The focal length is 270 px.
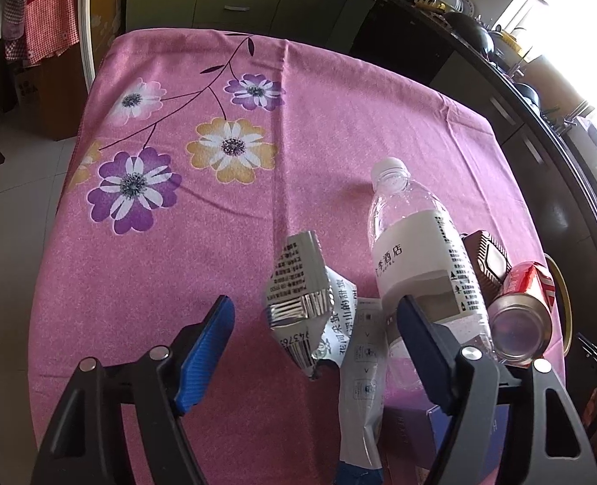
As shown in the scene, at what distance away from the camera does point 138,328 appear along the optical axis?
12.8 cm

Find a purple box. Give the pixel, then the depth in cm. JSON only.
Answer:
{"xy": [414, 435], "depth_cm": 10.7}

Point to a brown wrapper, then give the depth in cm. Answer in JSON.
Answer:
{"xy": [488, 260], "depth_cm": 19.7}

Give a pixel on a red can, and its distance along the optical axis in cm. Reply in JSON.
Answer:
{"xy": [523, 308], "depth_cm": 13.8}

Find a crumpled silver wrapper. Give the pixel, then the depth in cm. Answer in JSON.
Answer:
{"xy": [305, 300], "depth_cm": 9.8}

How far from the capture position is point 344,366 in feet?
0.456

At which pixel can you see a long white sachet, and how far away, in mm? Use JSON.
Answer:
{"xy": [361, 387], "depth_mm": 127}

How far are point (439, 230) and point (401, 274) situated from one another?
0.032m

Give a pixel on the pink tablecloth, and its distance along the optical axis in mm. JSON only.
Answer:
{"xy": [213, 225], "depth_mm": 169}

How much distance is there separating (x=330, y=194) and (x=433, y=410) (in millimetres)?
168

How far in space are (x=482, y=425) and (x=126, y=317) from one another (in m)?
0.166

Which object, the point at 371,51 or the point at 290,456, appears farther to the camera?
the point at 371,51

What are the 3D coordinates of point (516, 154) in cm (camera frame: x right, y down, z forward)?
(68.8, -27.3, 60.8)

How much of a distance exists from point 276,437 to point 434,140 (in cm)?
36.2

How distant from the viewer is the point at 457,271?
11.2cm

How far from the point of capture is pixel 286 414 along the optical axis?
0.131m

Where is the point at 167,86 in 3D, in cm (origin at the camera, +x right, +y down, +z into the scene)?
(-13.4, -15.3, 21.2)

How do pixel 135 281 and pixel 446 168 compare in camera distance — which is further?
pixel 446 168

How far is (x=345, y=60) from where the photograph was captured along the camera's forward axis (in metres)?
0.285

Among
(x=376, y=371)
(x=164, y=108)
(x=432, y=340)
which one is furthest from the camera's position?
(x=164, y=108)

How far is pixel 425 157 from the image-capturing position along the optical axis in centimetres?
27.8

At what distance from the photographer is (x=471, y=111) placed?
0.367 m

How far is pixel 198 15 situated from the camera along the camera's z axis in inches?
38.61
